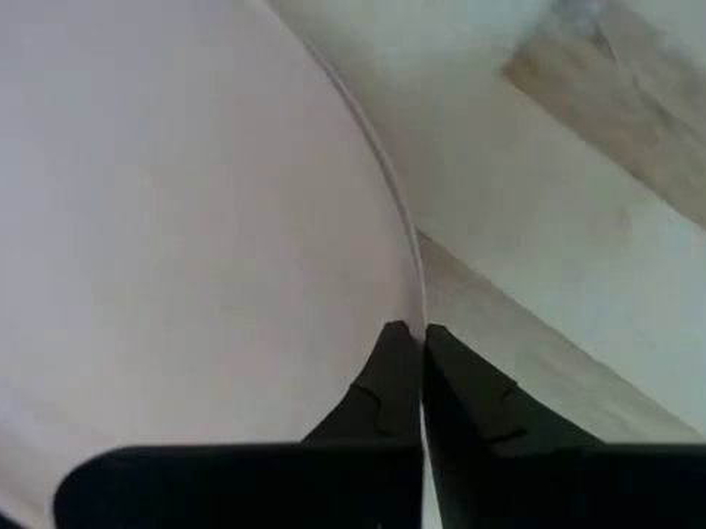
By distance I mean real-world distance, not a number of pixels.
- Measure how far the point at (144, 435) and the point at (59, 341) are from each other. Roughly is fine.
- around 5 centimetres
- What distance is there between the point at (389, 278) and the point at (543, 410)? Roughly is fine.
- around 7 centimetres
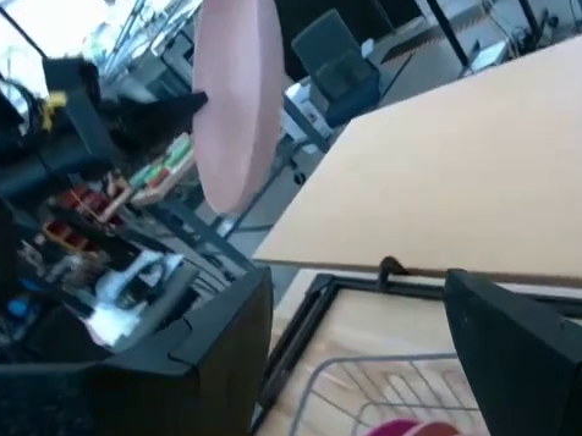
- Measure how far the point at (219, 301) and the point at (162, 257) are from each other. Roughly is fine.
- around 120 centimetres
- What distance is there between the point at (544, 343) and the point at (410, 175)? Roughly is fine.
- around 101 centimetres
